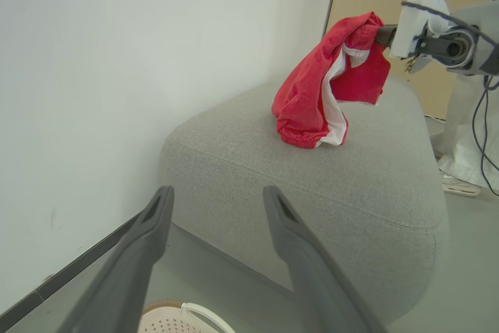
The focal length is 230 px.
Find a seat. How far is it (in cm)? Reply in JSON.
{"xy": [297, 184], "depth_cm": 35.1}
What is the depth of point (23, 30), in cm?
31.3
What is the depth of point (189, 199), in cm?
46.4
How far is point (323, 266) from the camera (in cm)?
6.6
